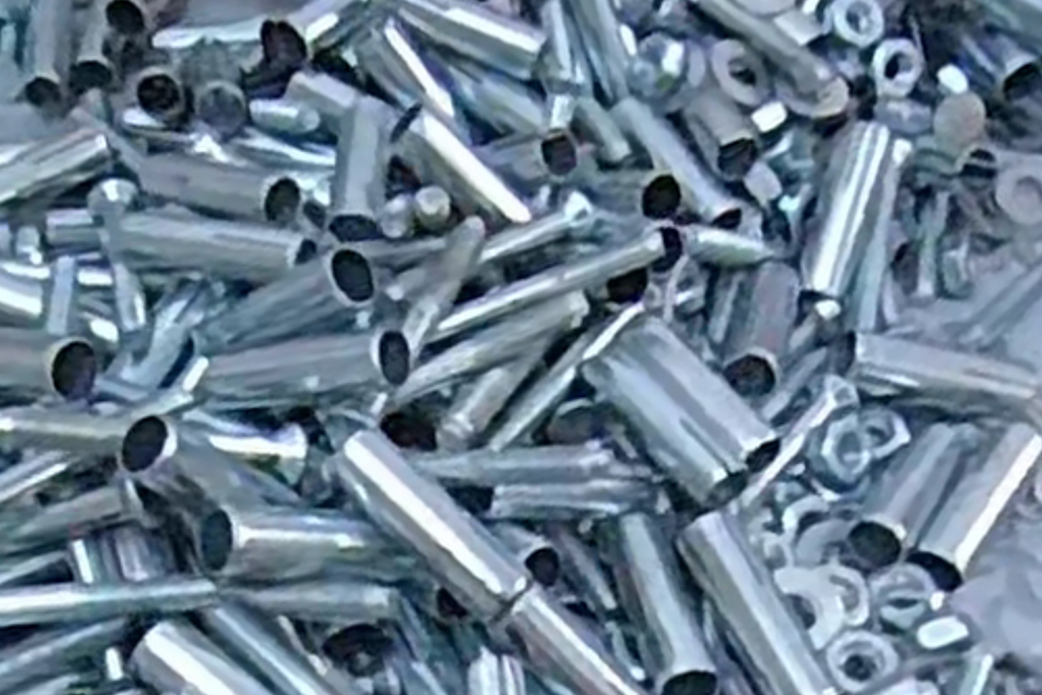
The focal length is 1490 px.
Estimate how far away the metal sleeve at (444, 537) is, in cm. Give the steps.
Endpoints: (344, 439), (513, 604)
Actual span ≈ 4.0 cm
Span in the image = sqrt((513 - 344)^2 + (604 - 439)^2) = 236 px
Depth = focal length * actual span / span in the image = 1490 * 4.0 / 236 = 25.3 cm
